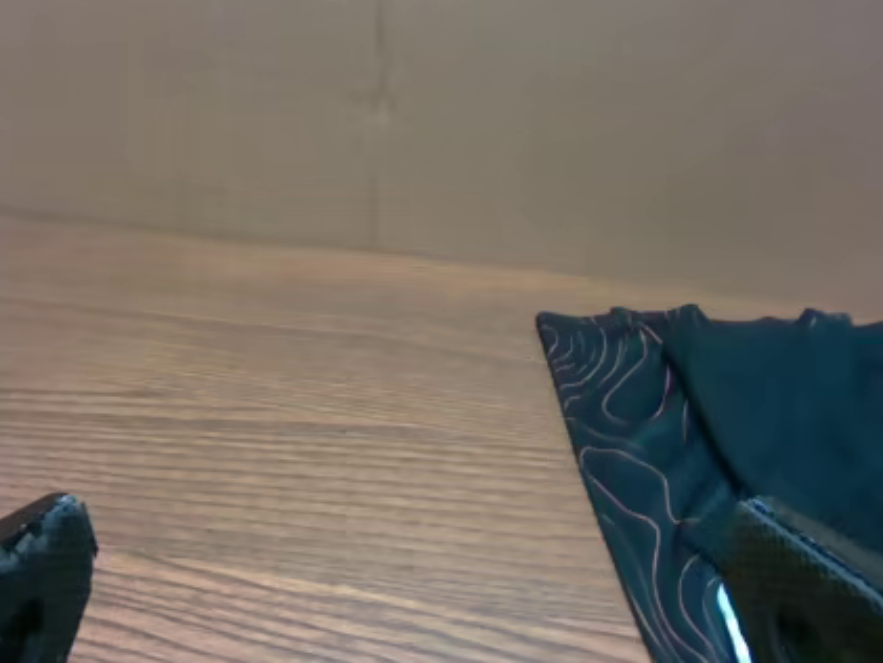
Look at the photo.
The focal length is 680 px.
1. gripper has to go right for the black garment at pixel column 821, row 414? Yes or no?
Yes
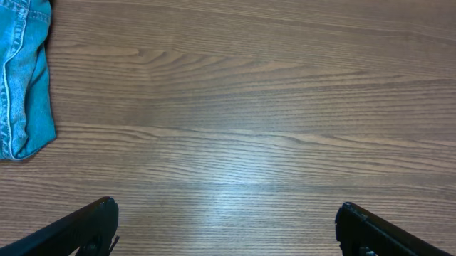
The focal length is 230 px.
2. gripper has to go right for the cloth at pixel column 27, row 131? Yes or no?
No
